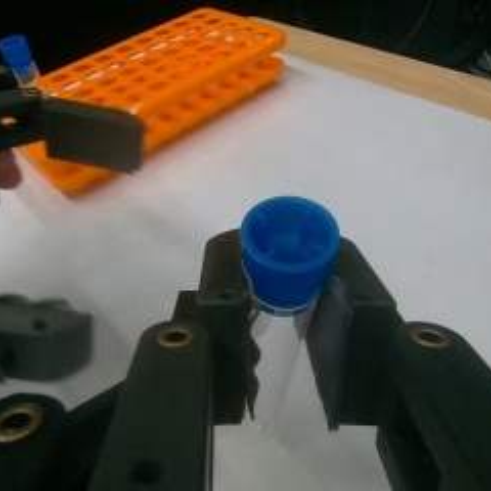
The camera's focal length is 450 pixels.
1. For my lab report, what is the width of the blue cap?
0.7 in
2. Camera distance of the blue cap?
3.6 in
